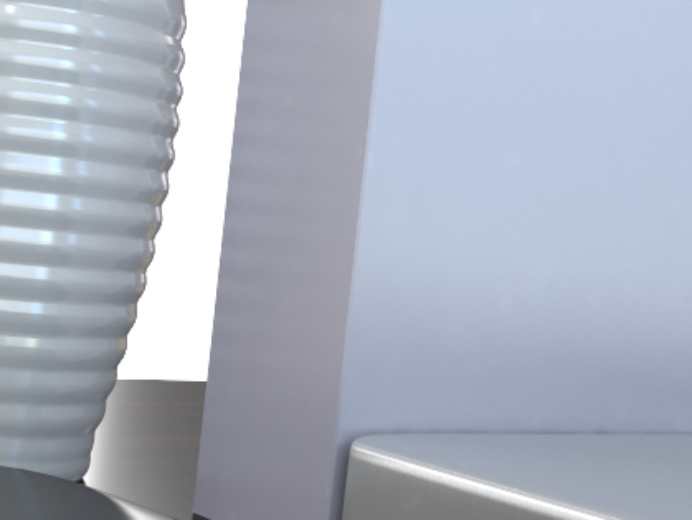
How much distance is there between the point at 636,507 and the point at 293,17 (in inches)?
10.7

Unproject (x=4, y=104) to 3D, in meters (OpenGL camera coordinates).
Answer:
(-0.15, 0.07, -0.65)

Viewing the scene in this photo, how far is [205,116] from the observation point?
6993mm

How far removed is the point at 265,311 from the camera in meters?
0.64

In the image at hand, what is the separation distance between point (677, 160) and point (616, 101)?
0.05 m

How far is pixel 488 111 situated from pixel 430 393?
0.12m

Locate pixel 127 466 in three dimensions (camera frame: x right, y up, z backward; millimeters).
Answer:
(-116, -110, -778)

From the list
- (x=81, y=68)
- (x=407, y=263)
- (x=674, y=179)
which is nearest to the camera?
(x=407, y=263)

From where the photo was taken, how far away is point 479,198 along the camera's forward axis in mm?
636

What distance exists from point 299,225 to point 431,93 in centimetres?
8

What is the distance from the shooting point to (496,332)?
65cm

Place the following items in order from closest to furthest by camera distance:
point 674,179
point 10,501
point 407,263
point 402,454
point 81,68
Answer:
point 10,501 < point 402,454 < point 407,263 < point 81,68 < point 674,179

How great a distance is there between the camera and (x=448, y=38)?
618 millimetres

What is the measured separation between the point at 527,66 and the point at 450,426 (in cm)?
16

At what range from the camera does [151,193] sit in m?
0.70

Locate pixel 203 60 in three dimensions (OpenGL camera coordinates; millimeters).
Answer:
(-685, 962, -7043)

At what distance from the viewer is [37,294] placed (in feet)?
2.17

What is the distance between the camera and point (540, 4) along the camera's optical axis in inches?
25.6

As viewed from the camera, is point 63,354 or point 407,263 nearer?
point 407,263

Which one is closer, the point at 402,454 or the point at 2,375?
the point at 402,454

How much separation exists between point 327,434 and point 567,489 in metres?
0.12

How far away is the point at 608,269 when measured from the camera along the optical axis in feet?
2.26

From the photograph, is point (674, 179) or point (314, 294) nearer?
point (314, 294)
